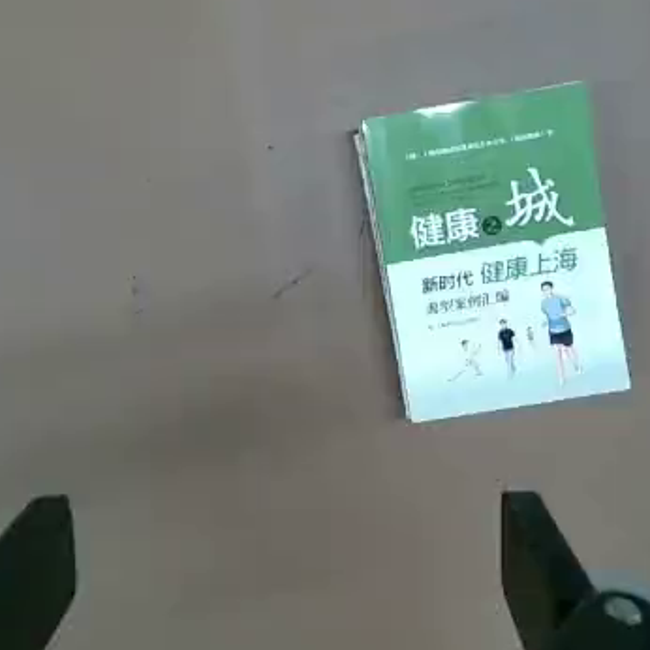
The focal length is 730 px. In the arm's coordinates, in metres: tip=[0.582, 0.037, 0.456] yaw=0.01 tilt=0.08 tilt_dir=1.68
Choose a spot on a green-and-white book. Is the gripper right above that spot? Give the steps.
Green-and-white book: pixel (498, 248)
Where the gripper would land: (328, 286)
Error right in the picture: about 0.131 m
Error up in the picture: about 0.032 m
Picture right, in the arm's axes = (cos(yaw), sin(yaw)) = (cos(0.01), sin(0.01)) = (1.000, 0.010)
Picture up, in the arm's axes = (-sin(yaw), cos(yaw)) = (-0.010, 1.000)
Move = error right * picture right + error up * picture up = 0.131 * (1.000, 0.010) + 0.032 * (-0.010, 1.000) = (0.131, 0.033) m
Target = tip + move = (0.582, 0.037) + (0.131, 0.033) = (0.713, 0.070) m
Length of the move = sqrt(0.131^2 + 0.033^2) = 0.135 m
Lined up (within 0.02 m)? 0.135 >= 0.02, so no
